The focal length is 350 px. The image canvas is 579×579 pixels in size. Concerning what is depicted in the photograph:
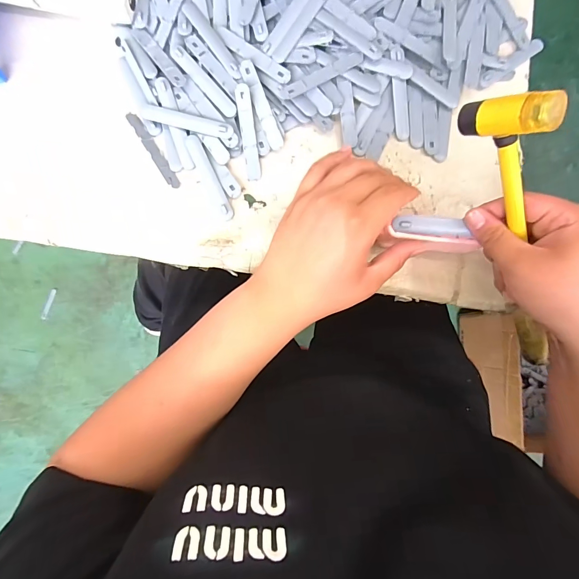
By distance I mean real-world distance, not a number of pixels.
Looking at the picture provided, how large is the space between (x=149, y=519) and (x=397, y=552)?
15.6 cm

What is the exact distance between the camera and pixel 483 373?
964mm

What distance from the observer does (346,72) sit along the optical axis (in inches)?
14.40

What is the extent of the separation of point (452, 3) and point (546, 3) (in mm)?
117

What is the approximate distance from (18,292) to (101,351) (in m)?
0.32

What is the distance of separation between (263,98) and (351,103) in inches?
3.59

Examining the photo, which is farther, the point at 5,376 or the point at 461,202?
the point at 5,376

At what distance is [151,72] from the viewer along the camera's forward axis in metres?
0.36

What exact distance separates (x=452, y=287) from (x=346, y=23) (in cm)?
29.4

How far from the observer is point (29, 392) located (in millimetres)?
1013

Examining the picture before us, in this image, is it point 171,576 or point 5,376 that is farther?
point 5,376

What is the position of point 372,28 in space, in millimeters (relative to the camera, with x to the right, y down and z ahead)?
(86, -272, 366)

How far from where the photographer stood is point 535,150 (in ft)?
1.25

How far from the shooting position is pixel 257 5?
0.36 metres

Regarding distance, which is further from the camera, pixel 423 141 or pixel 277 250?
pixel 423 141

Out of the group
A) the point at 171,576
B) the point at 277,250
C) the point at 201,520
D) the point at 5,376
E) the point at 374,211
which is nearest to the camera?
the point at 171,576

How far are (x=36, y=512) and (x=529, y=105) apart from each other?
0.44 metres

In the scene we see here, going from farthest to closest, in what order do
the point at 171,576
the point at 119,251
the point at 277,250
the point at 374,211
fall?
the point at 119,251
the point at 277,250
the point at 374,211
the point at 171,576

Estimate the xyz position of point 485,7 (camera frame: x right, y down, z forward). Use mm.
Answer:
(213, -307, 383)

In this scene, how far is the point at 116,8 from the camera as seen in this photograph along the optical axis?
372 mm

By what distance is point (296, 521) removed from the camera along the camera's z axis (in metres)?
0.21

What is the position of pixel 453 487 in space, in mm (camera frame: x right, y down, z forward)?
(129, 155, 277)

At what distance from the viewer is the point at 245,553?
19.7cm
